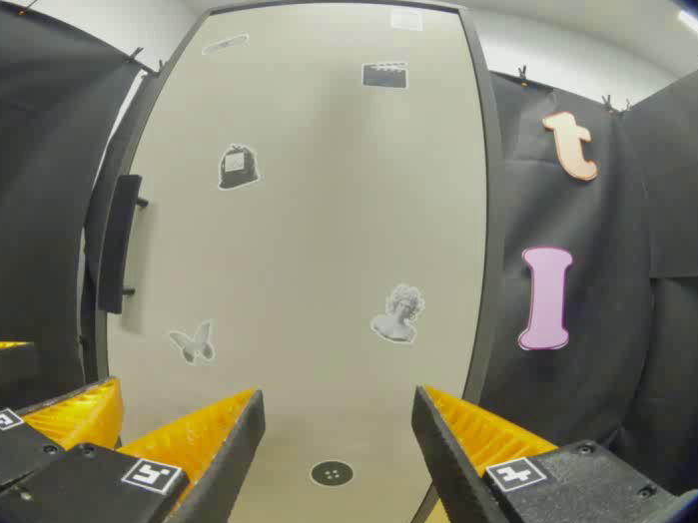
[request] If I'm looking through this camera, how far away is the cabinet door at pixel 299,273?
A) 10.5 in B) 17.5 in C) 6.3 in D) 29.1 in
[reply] A
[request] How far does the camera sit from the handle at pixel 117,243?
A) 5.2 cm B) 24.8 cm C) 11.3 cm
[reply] B
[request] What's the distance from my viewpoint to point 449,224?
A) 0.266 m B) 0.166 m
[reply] A
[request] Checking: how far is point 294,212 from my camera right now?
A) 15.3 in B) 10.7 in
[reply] B
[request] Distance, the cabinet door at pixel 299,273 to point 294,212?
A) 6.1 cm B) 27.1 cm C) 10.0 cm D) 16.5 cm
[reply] A
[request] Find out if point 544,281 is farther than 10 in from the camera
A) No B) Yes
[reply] B
